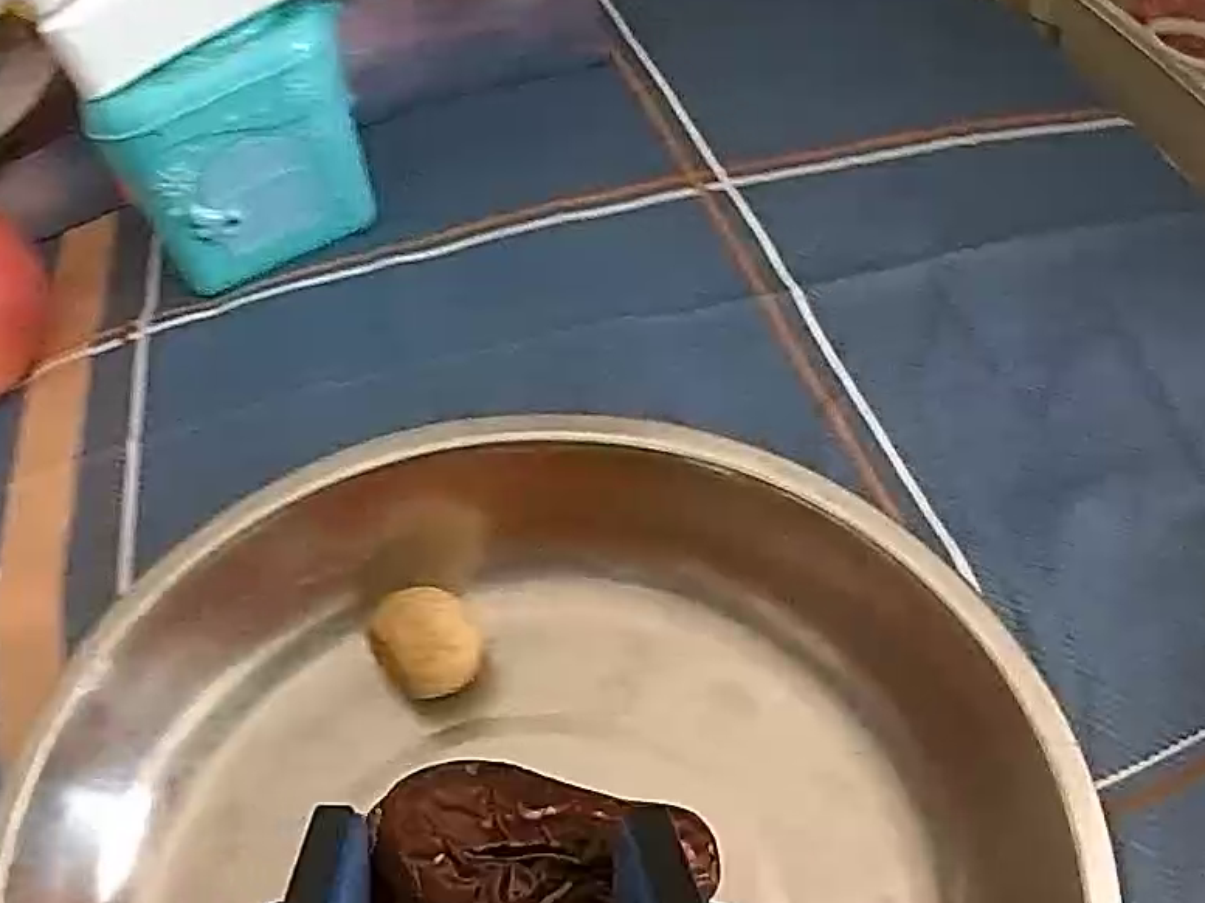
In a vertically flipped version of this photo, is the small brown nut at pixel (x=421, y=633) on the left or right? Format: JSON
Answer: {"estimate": "left"}
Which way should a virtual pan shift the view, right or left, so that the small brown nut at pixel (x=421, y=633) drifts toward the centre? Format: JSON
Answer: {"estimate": "left"}
